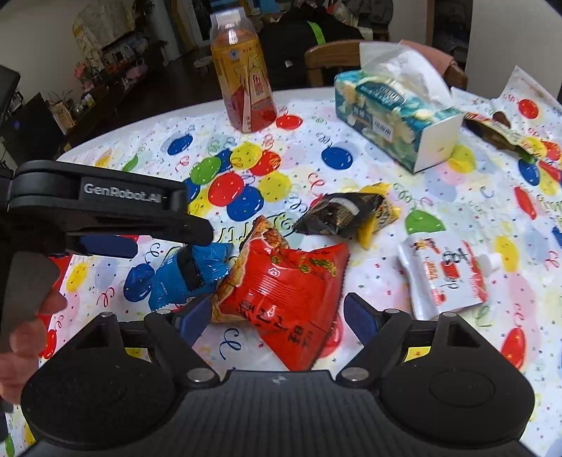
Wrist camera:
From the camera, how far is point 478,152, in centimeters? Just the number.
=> 26.2
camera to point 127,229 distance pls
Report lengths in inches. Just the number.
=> 4.1
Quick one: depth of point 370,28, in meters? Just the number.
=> 1.267
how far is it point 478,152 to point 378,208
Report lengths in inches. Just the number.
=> 8.2
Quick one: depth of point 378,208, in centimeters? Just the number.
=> 20.9
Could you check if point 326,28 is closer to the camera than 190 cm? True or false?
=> true
